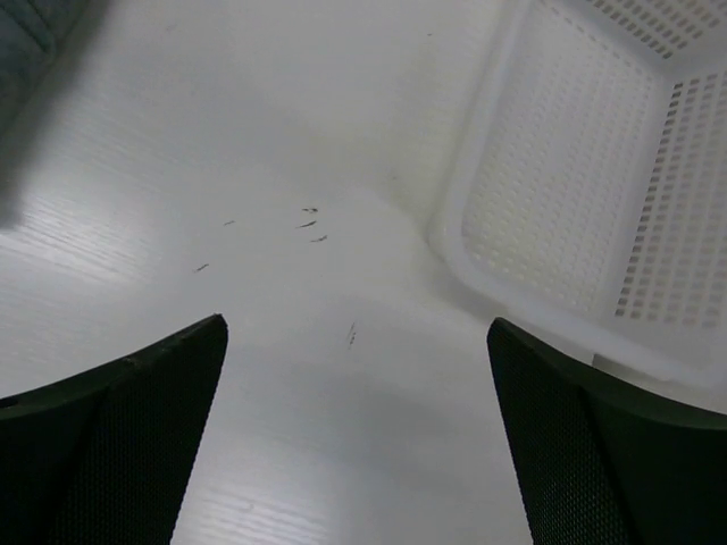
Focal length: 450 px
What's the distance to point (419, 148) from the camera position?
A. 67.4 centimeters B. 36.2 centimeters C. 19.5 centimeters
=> B
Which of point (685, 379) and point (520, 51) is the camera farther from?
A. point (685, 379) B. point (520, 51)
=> B
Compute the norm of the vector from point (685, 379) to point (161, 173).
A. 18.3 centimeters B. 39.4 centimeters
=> B
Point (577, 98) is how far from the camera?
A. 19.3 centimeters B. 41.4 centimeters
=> B
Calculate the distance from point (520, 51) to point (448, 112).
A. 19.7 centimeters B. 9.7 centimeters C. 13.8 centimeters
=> B
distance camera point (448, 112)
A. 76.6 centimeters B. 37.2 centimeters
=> B
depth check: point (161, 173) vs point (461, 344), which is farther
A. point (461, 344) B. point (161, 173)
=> A
